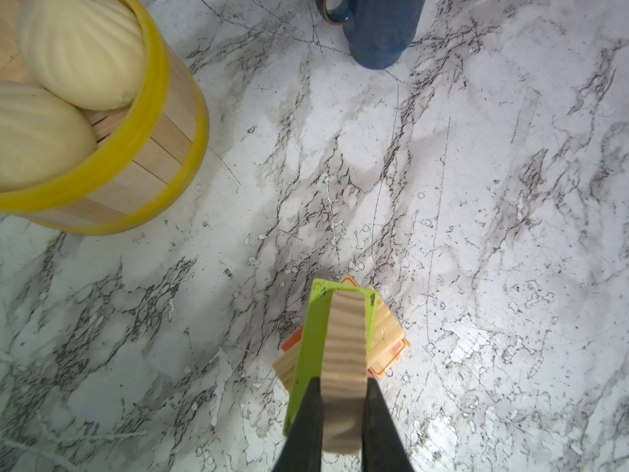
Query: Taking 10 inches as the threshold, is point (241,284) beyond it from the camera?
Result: No.
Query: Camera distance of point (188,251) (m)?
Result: 0.219 metres.
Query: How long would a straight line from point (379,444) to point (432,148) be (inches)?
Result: 8.5 inches.
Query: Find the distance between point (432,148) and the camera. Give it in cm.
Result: 22.0 centimetres.
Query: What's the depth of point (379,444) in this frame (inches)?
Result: 2.4 inches.
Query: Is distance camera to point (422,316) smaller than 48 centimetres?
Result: Yes.
